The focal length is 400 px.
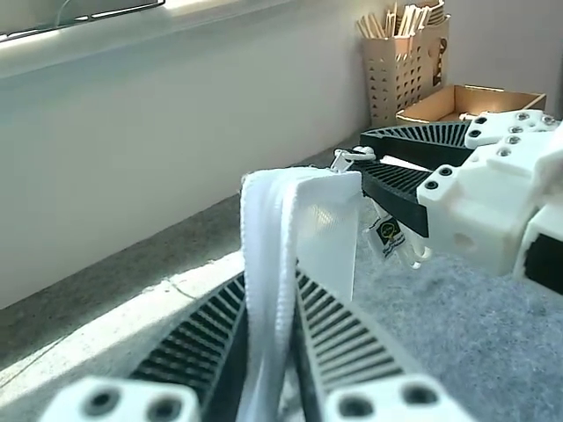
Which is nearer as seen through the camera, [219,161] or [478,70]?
[219,161]

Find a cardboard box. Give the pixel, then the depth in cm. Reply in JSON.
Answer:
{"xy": [462, 98], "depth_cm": 71.0}

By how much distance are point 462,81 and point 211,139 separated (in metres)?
0.531

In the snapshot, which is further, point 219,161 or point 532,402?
point 219,161

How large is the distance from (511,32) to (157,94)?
74.5cm

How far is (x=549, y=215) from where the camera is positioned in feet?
0.508

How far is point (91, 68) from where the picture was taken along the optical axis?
1.445ft

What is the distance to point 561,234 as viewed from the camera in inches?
5.79

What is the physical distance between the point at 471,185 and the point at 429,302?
21.7 centimetres

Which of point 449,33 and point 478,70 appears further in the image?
point 478,70

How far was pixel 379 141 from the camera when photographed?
0.257 m

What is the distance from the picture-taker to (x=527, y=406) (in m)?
0.275

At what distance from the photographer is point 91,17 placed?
0.443m

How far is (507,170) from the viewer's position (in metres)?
0.171

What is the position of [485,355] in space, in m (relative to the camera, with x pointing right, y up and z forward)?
(0.162, -0.115, 0.315)

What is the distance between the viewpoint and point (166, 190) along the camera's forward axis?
0.540 meters

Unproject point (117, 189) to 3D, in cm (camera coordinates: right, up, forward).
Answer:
(-20.4, 2.5, 50.3)

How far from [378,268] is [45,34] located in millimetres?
418
